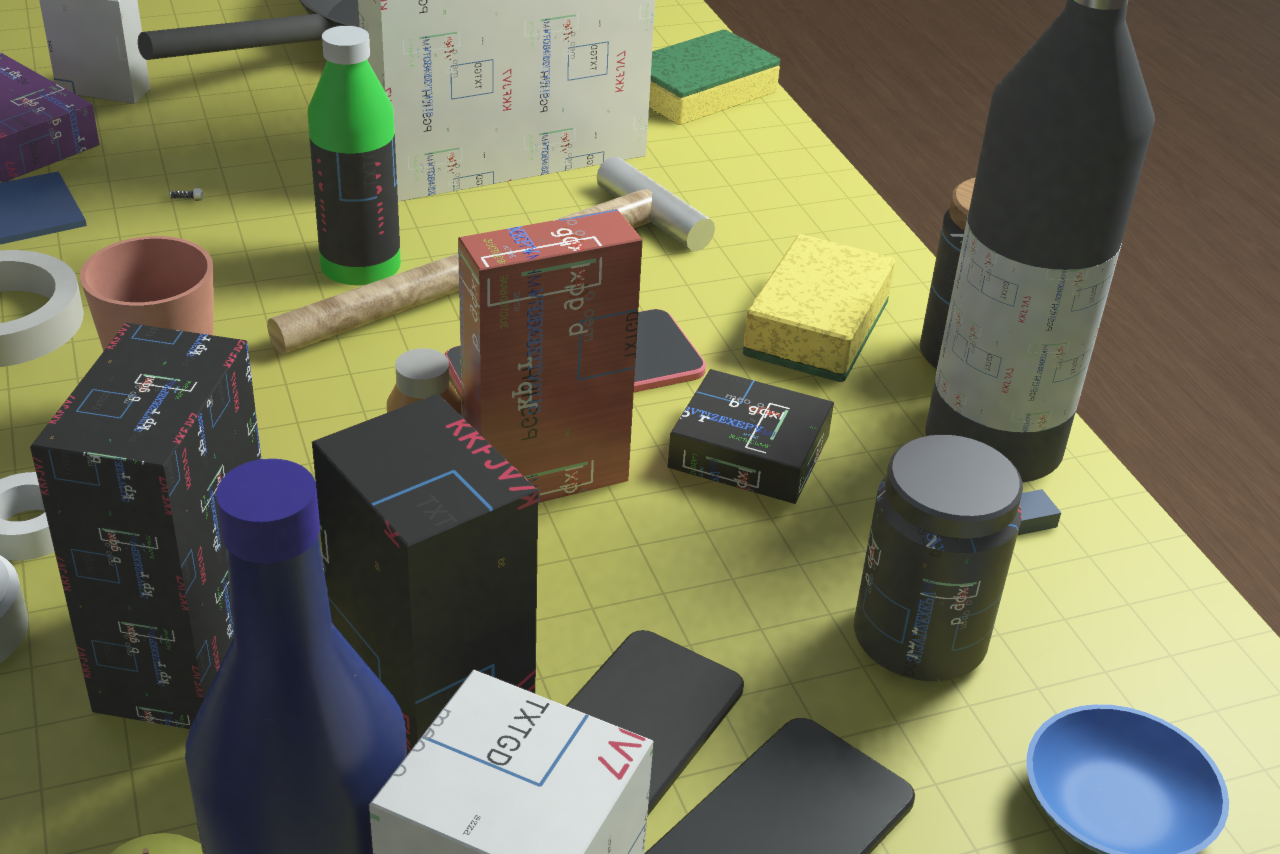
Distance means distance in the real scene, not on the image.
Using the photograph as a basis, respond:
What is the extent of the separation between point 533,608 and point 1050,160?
36.5cm

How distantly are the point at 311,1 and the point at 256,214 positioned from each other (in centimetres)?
33.3

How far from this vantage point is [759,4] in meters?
3.146

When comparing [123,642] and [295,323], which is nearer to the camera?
[123,642]

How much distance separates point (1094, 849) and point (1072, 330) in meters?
0.309

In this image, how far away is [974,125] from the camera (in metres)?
2.787

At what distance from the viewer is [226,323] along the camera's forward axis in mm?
1086

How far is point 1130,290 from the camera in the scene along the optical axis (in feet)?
7.850

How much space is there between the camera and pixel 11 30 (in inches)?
55.92

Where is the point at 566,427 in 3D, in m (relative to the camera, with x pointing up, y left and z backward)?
(0.000, 0.042, -0.929)

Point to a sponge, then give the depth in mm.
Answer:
[818, 307], 1070 mm

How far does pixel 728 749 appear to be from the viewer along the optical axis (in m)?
0.815

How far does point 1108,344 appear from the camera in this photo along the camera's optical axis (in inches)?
89.66

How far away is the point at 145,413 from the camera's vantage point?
0.728 meters

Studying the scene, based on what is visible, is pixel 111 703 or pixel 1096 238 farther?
pixel 1096 238

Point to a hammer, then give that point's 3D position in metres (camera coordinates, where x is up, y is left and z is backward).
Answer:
(443, 272), at (0.106, 0.134, -1.106)

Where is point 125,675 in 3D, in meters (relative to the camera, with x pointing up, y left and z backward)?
(-0.121, 0.252, -0.790)

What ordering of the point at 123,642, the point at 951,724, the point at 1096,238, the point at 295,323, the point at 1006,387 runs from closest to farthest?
the point at 123,642
the point at 951,724
the point at 1096,238
the point at 1006,387
the point at 295,323

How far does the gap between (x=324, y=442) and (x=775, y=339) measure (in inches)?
16.00
